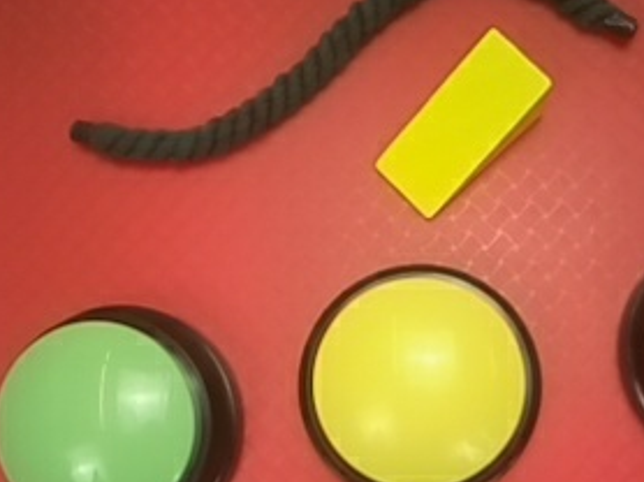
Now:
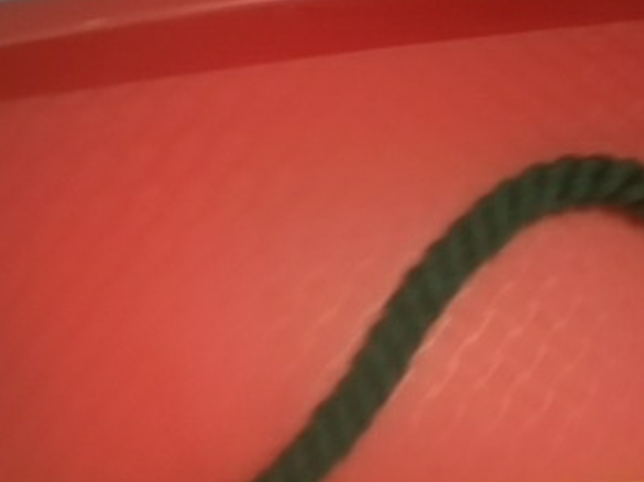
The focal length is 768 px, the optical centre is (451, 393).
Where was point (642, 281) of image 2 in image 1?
[511, 27]
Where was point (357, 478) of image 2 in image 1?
[299, 128]
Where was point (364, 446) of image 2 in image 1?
[307, 108]
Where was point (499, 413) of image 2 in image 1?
[399, 99]
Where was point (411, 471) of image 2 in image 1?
[335, 128]
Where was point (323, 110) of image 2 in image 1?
out of view
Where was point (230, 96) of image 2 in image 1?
out of view
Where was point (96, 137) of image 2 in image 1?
out of view
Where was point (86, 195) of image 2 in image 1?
out of view
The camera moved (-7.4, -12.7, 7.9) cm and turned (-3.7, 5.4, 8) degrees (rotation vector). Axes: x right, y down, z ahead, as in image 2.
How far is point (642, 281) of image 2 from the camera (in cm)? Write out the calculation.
In image 1: (511, 27)
Lens distortion: small
With the camera's turn undone = (511, 27) rotated by (3.7, -5.4, -8) degrees = (383, -36)
Parallax in y = -36 - 281 = -317 px
Pixels from centre = -36 - 393 = -429 px
Depth = (focal length * move down - pixels from centre * move ahead) / parallax = (768 * (-12.7) - (-429) * 7.9) / (-317) = (-9753.6 - (-3389.1)) / (-317) = -6364.5 / (-317) = 20.1 cm
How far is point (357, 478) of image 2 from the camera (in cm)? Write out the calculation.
In image 1: (299, 128)
Lens distortion: small
With the camera's turn undone = (299, 128) rotated by (3.7, -5.4, -8) degrees = (176, 94)
Parallax in y = 94 - 478 = -384 px
Pixels from centre = 94 - 393 = -299 px
Depth = (focal length * move down - pixels from centre * move ahead) / parallax = (768 * (-12.7) - (-299) * 7.9) / (-384) = (-9753.6 - (-2362.1)) / (-384) = -7391.5 / (-384) = 19.2 cm
